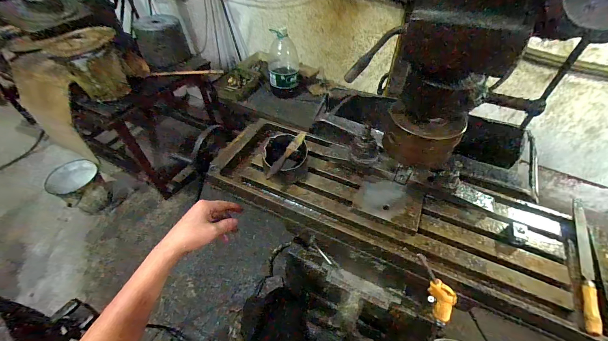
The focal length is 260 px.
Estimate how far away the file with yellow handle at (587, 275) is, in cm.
47.0
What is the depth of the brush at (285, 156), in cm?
58.4
